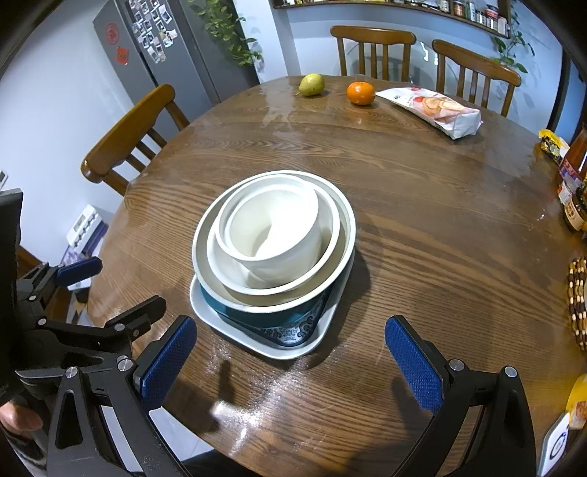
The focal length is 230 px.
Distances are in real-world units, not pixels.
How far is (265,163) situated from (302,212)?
0.201 meters

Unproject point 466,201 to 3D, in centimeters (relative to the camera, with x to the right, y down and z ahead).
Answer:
(24.4, -6.9, 24.1)

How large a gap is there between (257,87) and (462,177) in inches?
24.85

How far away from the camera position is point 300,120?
0.403 meters

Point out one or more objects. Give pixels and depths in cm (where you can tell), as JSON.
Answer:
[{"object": "square plate", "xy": [257, 341], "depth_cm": 19.3}, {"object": "nested bowls", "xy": [273, 235]}]

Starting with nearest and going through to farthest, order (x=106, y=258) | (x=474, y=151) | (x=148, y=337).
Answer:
(x=148, y=337), (x=474, y=151), (x=106, y=258)

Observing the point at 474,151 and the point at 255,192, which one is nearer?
the point at 255,192

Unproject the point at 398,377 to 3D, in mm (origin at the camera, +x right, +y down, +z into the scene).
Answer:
(98, 116, 168)

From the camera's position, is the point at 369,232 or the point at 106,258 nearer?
the point at 369,232

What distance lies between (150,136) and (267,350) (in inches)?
28.26

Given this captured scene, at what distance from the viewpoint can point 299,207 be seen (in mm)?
188

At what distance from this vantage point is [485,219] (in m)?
0.222

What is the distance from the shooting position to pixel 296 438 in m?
0.156

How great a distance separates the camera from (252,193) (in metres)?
0.200

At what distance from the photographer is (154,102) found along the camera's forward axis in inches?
19.80

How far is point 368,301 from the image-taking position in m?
0.211

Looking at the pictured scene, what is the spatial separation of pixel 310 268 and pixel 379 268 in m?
0.094

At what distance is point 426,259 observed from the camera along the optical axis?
21.8cm
